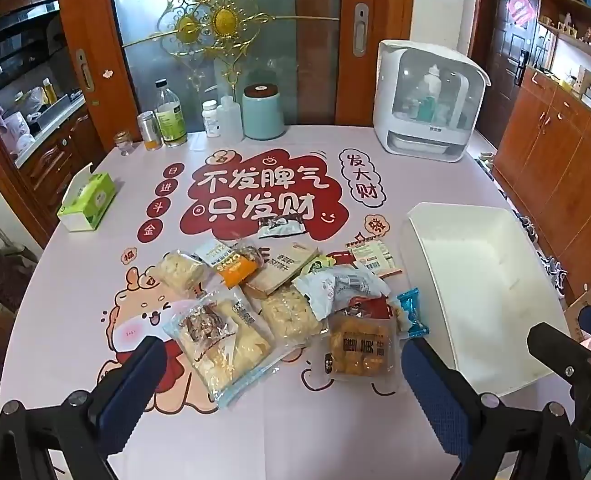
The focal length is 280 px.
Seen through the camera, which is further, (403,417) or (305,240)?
(305,240)

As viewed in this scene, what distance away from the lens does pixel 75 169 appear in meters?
1.28

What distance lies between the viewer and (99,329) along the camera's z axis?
0.35 meters

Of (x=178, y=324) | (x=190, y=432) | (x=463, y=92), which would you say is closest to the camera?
(x=190, y=432)

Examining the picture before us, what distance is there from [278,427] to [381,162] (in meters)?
0.59

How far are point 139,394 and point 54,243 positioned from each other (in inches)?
25.28

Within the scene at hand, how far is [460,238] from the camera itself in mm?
474

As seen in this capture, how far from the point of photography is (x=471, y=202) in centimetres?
56.2

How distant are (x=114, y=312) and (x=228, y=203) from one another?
29.8 cm

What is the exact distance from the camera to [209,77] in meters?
0.66

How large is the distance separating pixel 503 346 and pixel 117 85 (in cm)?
108.7

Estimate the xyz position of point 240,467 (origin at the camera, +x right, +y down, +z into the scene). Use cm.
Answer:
(-6.2, 26.9, 24.6)

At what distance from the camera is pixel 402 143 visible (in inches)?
25.31

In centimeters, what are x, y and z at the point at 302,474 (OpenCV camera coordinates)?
(1.3, 27.3, 24.3)

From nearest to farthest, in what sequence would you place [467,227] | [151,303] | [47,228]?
[151,303]
[467,227]
[47,228]

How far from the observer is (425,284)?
0.35 metres

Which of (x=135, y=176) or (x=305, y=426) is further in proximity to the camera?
(x=135, y=176)

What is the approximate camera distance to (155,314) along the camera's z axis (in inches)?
14.88

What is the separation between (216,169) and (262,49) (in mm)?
362

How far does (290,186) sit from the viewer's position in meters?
0.57

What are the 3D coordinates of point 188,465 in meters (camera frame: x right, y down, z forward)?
(-0.128, 0.274, 0.241)

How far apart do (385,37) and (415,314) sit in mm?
675

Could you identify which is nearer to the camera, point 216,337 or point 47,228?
point 216,337
